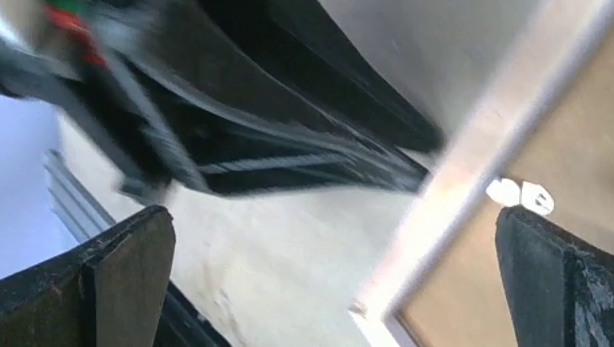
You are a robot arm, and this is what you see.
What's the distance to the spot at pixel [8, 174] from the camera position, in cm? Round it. 67 cm.
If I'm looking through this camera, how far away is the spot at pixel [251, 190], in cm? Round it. 21 cm.
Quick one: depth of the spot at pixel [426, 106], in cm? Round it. 21 cm.
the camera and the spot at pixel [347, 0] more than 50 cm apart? Nope.
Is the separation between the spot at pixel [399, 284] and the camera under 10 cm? Nope.
